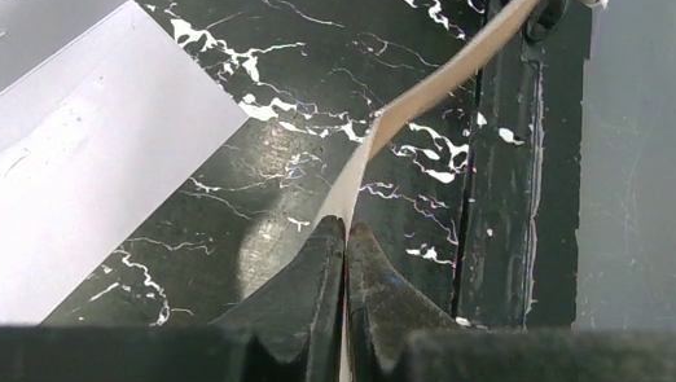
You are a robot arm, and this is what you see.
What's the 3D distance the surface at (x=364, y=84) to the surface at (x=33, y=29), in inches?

I'd say 8.9 in.

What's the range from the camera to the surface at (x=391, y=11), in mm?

Around 459 mm.

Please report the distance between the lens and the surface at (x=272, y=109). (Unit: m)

0.396 m, roughly.

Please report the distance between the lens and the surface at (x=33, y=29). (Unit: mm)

The surface at (x=33, y=29) sits about 339 mm away.

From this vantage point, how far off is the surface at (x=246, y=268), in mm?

Around 366 mm.

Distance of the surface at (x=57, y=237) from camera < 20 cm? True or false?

False.

